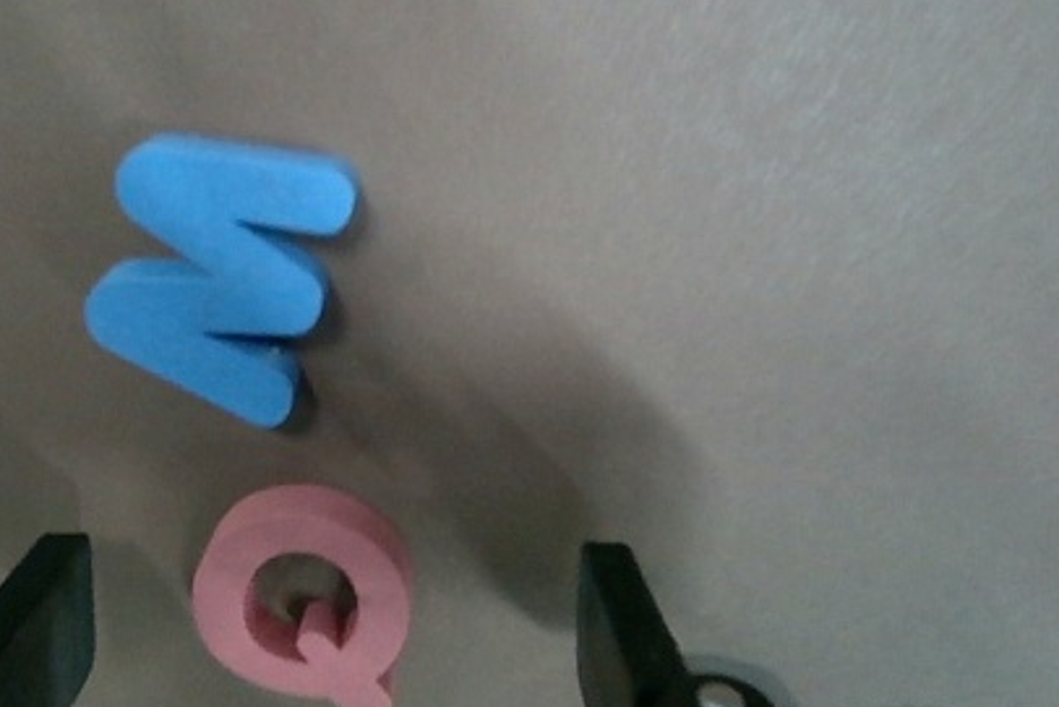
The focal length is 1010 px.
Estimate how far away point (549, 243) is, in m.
0.139
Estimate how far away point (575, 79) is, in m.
0.133
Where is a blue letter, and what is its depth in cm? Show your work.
Pixel: (202, 319)
Opposite edges: (177, 381), (249, 146)
Size in the image = √((249 - 177)² + (381 - 146)²) = 246 px
True size ≈ 3.4 cm
Depth = focal length × true size / size in the image = 1010 × 3.4 / 246 = 14.0 cm
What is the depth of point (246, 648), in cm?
14.7
